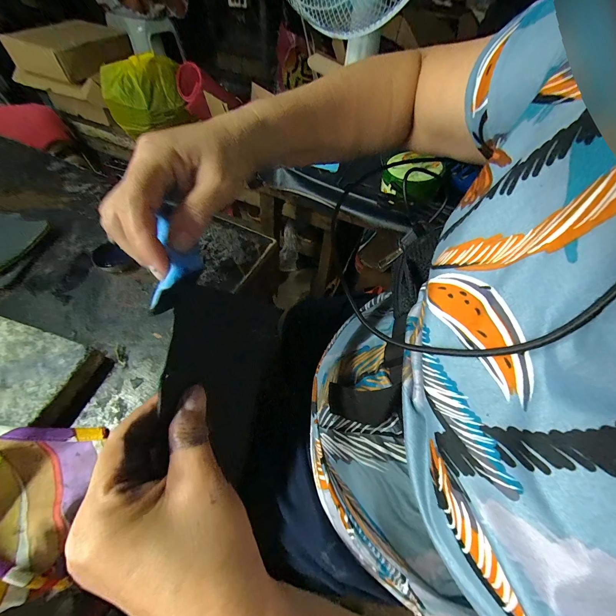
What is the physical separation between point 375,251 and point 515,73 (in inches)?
26.82

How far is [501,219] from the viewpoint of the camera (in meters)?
0.184

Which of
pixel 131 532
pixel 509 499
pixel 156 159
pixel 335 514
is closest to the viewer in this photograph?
pixel 131 532

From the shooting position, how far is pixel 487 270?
0.189 m

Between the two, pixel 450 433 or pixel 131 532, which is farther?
pixel 450 433

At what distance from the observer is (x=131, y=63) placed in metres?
0.789

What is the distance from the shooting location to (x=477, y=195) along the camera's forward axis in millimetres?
214

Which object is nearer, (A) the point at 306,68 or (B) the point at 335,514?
(B) the point at 335,514

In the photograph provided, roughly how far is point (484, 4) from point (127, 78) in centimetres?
136.4

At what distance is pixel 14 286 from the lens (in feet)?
0.920

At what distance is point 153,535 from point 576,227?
0.252 meters

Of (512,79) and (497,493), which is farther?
(512,79)

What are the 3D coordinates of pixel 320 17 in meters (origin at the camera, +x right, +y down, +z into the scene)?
(0.019, -0.440, 0.430)

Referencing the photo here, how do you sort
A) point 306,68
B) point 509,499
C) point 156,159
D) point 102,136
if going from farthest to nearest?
point 306,68 > point 102,136 > point 156,159 > point 509,499

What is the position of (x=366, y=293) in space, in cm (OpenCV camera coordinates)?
(18.9, -4.5, 91.0)

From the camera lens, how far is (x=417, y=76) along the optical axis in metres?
0.266

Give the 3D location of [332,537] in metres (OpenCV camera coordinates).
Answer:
(0.026, 0.247, 0.307)

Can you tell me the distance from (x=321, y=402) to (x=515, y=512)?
0.662 feet

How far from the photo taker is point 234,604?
118mm

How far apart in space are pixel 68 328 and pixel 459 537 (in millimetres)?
335

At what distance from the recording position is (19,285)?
28.1 cm

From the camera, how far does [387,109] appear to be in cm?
26.6

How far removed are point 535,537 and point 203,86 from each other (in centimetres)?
114.3
